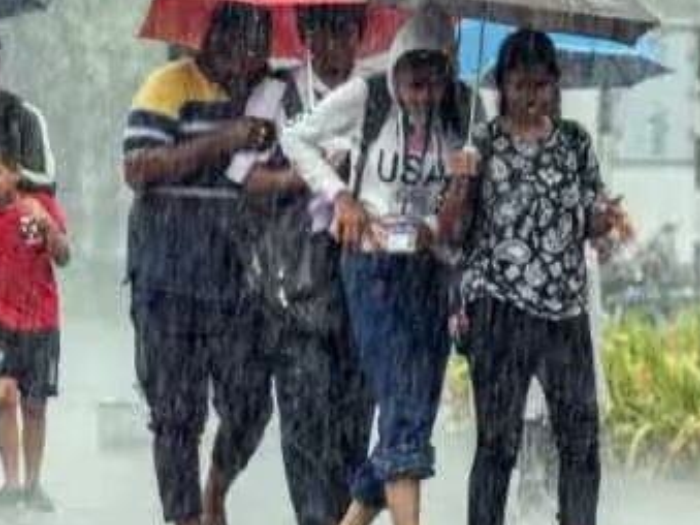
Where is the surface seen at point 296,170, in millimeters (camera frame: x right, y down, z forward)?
(-148, -254, 11242)

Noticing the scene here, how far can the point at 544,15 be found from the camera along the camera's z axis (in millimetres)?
11261

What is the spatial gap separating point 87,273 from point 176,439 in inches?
1518

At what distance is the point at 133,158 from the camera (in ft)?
37.5

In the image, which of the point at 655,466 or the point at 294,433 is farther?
the point at 655,466

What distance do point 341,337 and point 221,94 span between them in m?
0.79

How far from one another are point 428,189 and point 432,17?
0.48m

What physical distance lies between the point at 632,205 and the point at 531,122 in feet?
189

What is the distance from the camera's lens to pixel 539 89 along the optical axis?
35.9ft

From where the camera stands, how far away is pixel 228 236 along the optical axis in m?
11.5

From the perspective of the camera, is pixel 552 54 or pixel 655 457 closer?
pixel 552 54

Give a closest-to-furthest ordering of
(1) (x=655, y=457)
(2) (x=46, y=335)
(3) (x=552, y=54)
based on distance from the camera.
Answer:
(3) (x=552, y=54) → (2) (x=46, y=335) → (1) (x=655, y=457)

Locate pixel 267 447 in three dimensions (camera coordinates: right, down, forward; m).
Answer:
(-0.37, 0.84, 18.40)

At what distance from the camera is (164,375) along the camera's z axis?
11536 millimetres

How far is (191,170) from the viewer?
1136 centimetres

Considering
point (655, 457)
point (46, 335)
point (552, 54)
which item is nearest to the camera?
point (552, 54)

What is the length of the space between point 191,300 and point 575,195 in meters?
1.23

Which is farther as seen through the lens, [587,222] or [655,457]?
[655,457]

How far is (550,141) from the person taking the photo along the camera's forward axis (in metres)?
11.0

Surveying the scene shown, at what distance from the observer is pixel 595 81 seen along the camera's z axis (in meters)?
13.1

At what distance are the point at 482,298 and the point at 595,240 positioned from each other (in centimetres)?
37

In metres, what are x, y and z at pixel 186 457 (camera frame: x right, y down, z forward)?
(-0.46, 0.55, 11.58)

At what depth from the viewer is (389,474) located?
11.0 metres
